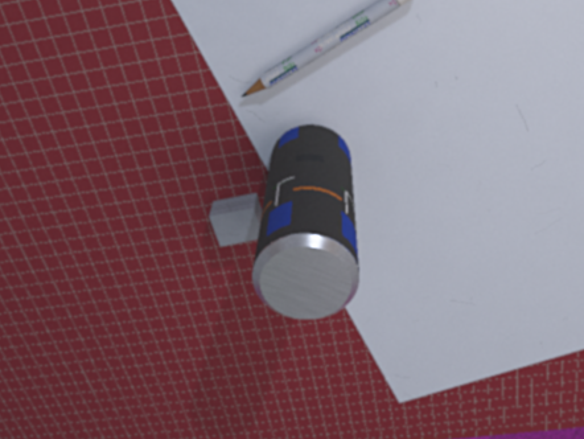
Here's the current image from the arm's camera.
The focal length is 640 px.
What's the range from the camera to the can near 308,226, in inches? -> Close to 12.2in.
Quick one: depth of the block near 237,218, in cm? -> Approximately 43.3cm.
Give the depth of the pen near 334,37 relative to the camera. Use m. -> About 0.373m.
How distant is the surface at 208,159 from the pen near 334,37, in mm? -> They're about 120mm apart.
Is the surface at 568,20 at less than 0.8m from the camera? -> Yep.
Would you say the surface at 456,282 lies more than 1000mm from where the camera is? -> Nope.
